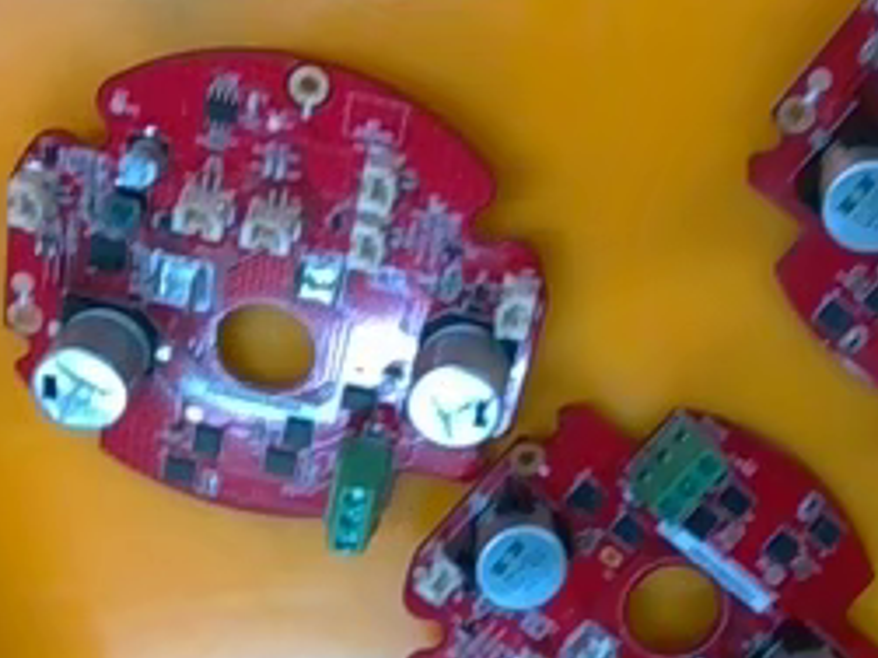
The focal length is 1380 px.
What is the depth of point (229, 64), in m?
0.218
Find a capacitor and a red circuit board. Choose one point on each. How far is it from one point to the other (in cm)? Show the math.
Capacitor: pixel (96, 365), depth ≈ 22.4 cm
Red circuit board: pixel (190, 194), depth ≈ 22.4 cm
Offset in the image plane ≈ 3.2 cm
Depth offset = 22.4 - 22.4 = 0.0 cm
Distance = √(offset in the image plane² + depth offset²) = √(3.2² + 0.0²) = 3.2 cm
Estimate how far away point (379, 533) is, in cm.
26.3
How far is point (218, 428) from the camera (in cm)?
24.9
